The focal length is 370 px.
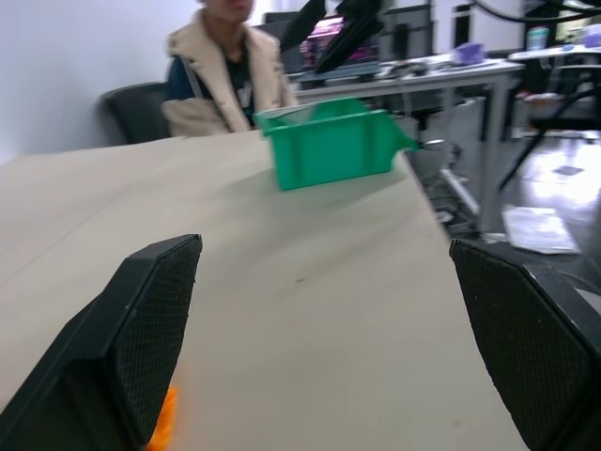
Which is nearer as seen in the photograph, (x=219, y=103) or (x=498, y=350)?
(x=498, y=350)

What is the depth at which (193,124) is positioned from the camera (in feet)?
3.18

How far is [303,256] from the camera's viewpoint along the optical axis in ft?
1.07

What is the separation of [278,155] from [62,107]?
695mm

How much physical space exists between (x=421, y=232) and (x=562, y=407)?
0.29 m

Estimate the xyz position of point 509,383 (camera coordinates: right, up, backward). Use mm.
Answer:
(43, -32, -75)

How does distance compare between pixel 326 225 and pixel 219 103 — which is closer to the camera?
pixel 326 225

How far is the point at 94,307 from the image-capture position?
64 mm

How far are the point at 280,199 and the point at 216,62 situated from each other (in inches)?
24.89

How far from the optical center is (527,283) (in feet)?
0.23

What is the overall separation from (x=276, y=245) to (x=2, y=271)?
0.30 metres

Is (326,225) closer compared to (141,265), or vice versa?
(141,265)

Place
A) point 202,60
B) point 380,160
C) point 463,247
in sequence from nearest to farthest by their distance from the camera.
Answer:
point 463,247, point 380,160, point 202,60

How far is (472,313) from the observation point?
0.294 ft

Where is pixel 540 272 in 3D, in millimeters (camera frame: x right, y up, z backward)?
(47, -9, -72)

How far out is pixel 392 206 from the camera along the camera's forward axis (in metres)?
0.40

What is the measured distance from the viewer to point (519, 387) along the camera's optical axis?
2.82 inches

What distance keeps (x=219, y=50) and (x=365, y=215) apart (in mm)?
751

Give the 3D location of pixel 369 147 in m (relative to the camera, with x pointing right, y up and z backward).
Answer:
(0.079, 0.090, -0.423)

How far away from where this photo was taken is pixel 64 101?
0.85 metres

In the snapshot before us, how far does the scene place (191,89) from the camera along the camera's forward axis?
94.6cm

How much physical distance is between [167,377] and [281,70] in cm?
114.4

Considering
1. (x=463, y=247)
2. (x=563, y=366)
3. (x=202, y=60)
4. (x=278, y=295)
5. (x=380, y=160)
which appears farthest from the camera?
(x=202, y=60)
